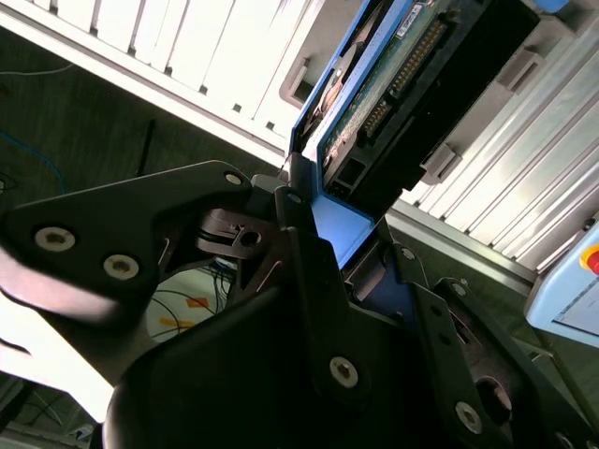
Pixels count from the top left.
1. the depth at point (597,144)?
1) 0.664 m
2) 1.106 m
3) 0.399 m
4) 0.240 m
3
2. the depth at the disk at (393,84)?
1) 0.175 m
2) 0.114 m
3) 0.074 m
2
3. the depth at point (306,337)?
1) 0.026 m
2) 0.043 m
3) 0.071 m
3
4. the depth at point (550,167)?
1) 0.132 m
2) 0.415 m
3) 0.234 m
2
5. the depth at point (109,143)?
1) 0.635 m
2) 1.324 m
2
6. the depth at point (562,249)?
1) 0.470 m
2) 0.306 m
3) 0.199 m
1
